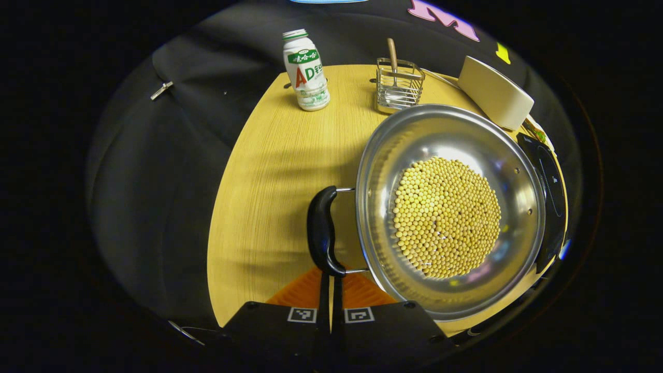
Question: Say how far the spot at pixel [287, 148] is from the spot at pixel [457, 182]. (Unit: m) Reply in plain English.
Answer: As the crow flies, the spot at pixel [287, 148] to the spot at pixel [457, 182] is 0.25 m.

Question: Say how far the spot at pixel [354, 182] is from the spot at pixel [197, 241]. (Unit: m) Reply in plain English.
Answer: As the crow flies, the spot at pixel [354, 182] to the spot at pixel [197, 241] is 0.53 m.

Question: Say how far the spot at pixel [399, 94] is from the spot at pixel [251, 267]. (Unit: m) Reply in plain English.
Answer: As the crow flies, the spot at pixel [399, 94] to the spot at pixel [251, 267] is 0.36 m.

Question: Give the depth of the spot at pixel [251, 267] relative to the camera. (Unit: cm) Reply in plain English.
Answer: The camera sees the spot at pixel [251, 267] at a depth of 17 cm.

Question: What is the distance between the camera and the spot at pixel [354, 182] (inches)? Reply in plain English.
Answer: The camera sees the spot at pixel [354, 182] at a depth of 8 in.

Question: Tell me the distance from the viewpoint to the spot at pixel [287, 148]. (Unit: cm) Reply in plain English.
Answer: The camera sees the spot at pixel [287, 148] at a depth of 24 cm.

